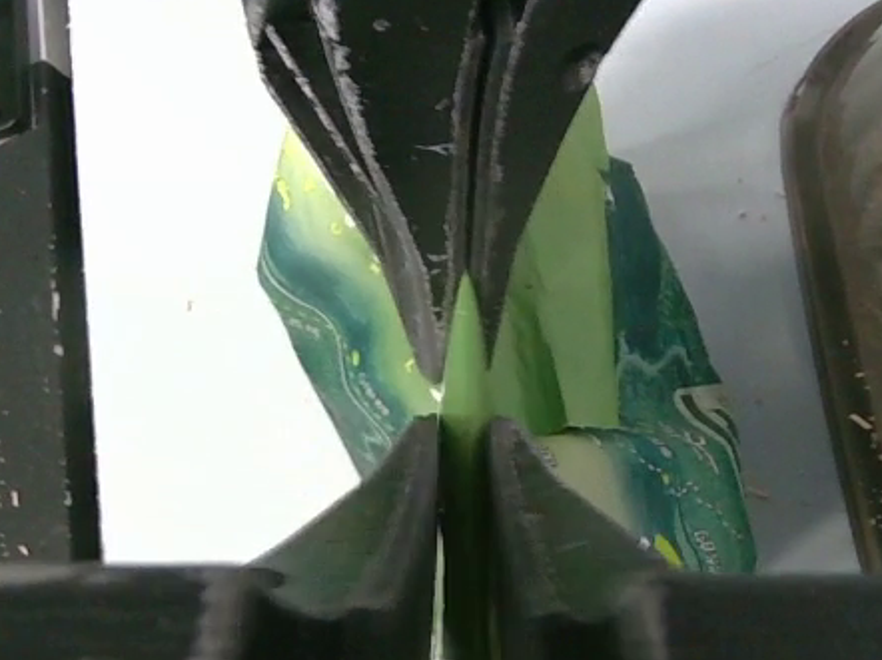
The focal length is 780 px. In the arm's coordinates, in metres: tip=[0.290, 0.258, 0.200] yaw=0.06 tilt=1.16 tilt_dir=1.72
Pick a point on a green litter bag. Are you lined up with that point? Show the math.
Green litter bag: at (601, 365)
Going straight down, the gripper lands at: (463, 433)
Offset right in the picture ≈ 0.025 m
Offset up in the picture ≈ 0.025 m
Picture right, in the arm's axes = (cos(yaw), sin(yaw)) = (cos(0.06), sin(0.06)) = (0.998, 0.060)
Picture up, in the arm's axes = (-sin(yaw), cos(yaw)) = (-0.060, 0.998)
Move = offset right * picture right + offset up * picture up = 0.025 * (0.998, 0.060) + 0.025 * (-0.060, 0.998) = (0.023, 0.026) m
New position = tip + move = (0.290, 0.258) + (0.023, 0.026) = (0.313, 0.284) m
Distance to move = sqrt(0.023^2 + 0.026^2) = 0.035 m
Lined up (within 0.02 m)? 0.035 >= 0.02, so no
